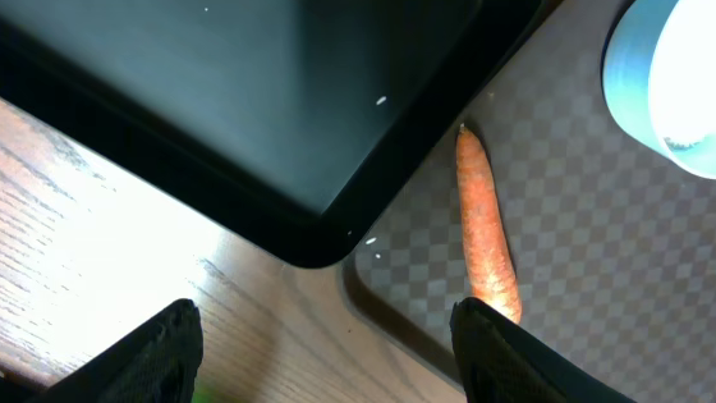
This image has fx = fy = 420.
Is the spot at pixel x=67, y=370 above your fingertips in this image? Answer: No.
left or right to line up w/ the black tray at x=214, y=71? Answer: Left, I think.
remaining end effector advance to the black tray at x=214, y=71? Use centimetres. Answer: I'd say 14.4 cm.
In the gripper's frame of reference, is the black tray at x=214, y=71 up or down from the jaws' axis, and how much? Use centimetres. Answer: It's 2.5 cm up.
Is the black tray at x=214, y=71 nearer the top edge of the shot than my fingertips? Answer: Yes.
